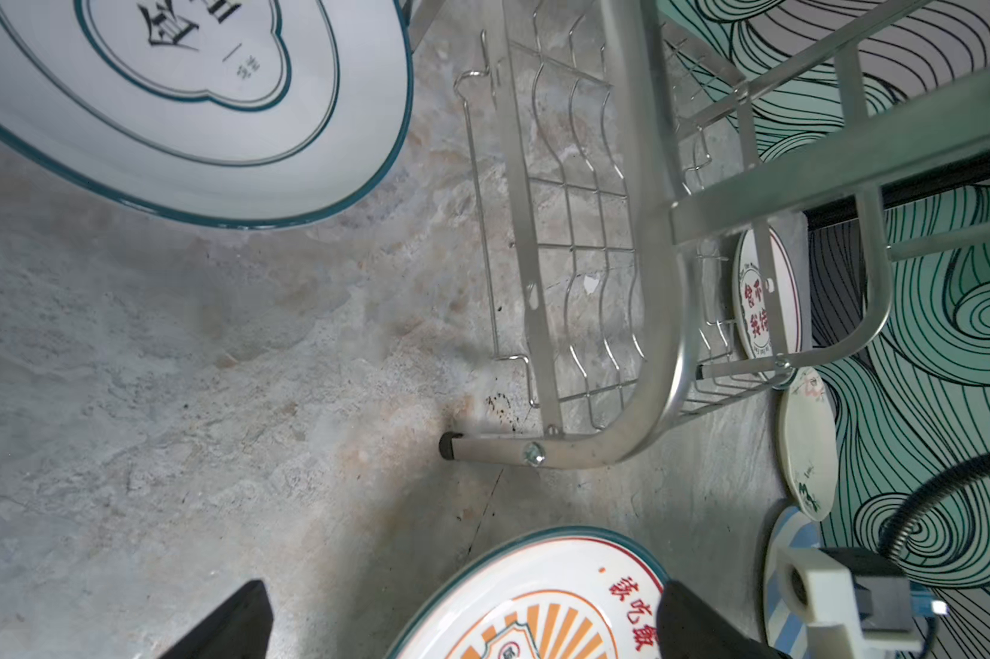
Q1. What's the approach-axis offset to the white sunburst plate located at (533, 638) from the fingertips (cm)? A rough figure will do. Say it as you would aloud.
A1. Seven centimetres

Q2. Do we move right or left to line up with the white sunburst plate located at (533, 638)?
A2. Right

